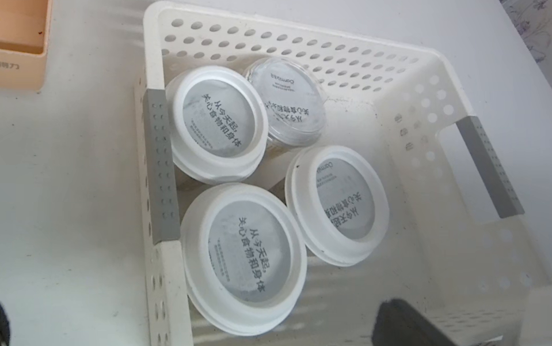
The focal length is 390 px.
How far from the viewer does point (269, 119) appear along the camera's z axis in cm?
27.8

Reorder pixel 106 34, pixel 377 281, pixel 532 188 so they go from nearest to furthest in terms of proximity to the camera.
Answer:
1. pixel 106 34
2. pixel 377 281
3. pixel 532 188

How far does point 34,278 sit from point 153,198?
0.316 ft

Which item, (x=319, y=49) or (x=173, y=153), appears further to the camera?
(x=319, y=49)

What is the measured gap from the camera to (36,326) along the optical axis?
213mm

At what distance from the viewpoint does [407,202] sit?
416 millimetres

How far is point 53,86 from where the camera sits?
0.254m

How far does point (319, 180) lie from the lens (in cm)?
25.9

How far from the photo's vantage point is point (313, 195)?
24.3cm

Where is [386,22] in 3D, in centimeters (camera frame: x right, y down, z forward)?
(14.2, -18.8, 52.8)

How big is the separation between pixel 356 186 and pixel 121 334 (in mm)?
170

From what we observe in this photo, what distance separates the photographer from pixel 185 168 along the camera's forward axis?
0.722 ft

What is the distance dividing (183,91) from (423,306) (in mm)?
275

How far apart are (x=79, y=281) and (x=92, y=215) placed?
3.8 centimetres

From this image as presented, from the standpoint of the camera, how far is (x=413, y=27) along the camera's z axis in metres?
0.559

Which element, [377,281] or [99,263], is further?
[377,281]

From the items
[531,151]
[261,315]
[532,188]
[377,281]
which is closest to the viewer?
[261,315]

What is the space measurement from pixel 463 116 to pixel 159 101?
11.06 inches

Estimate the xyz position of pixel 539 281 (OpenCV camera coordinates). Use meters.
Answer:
(0.182, 0.067, 0.343)

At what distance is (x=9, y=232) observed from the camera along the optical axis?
21.6 cm

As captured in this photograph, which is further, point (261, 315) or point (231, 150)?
point (231, 150)

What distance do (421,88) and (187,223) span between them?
287mm

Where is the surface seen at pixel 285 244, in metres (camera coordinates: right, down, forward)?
(0.003, 0.035, 0.231)
